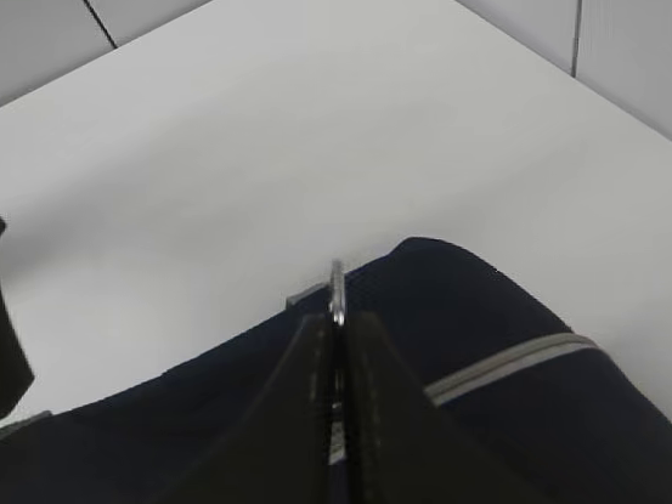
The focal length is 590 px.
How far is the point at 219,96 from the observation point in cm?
63.1

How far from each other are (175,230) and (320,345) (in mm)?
447

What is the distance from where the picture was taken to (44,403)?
1.470ft

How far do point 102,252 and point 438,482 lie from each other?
51.4cm

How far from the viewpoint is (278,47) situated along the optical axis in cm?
65.8

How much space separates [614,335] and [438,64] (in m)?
0.317

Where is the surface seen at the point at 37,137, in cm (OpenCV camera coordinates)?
(-33.4, -12.8, 67.2)

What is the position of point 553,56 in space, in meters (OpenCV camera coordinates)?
(0.195, -0.176, 0.530)

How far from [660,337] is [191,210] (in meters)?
0.379

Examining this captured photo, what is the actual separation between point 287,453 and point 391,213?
15.98 inches

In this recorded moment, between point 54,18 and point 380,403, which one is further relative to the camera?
point 54,18

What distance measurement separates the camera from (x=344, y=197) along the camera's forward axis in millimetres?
496

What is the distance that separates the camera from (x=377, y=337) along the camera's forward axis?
0.105 meters

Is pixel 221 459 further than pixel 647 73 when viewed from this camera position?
No

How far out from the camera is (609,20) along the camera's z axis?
1.462ft

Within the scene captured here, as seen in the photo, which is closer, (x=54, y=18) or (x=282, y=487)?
(x=282, y=487)

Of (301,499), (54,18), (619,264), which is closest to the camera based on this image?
(301,499)

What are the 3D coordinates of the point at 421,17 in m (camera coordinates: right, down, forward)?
(0.090, -0.248, 0.623)

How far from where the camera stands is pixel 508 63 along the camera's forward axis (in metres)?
0.542

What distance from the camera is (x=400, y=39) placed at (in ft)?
1.998

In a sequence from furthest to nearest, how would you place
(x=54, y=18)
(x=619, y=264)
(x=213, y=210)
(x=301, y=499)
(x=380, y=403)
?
(x=54, y=18) → (x=213, y=210) → (x=619, y=264) → (x=380, y=403) → (x=301, y=499)

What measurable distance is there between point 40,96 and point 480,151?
1.783 ft

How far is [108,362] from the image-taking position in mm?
457
